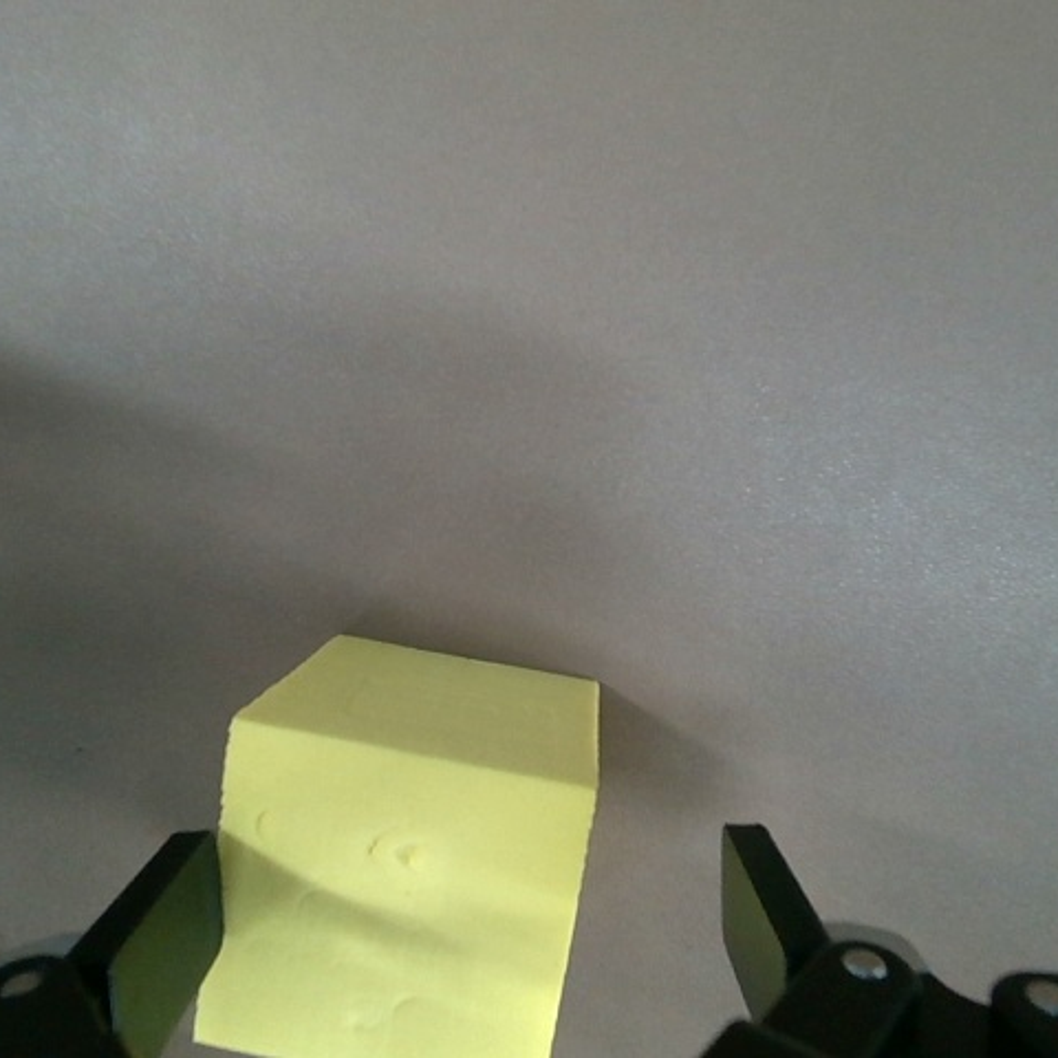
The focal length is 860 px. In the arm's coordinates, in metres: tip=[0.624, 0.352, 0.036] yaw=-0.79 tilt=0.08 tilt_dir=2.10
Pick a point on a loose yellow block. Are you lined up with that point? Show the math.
Loose yellow block: at (411, 862)
Where the gripper would land: (471, 842)
Gap right in the image ~ -0.007 m
Gap up in the image ~ 0.008 m (as if seen from straight overhead; perspective puts the point's pixel below the landing spot)
Image right, in the arm's axes = (cos(yaw), sin(yaw)) = (cos(-0.79), sin(-0.79)) = (0.704, -0.710)
Image up, in the arm's axes = (-sin(yaw), cos(yaw)) = (0.710, 0.704)
Move = gap right * image right + gap up * image up = -0.007 * (0.704, -0.710) + 0.008 * (0.710, 0.704) = (0.001, 0.011) m
Target = tip + move = (0.624, 0.352) + (0.001, 0.011) = (0.625, 0.363) m
Length of the move = sqrt(0.001**2 + 0.011**2) = 0.011 m
Lined up (within 0.02 m)? 0.011 < 0.02, so yes
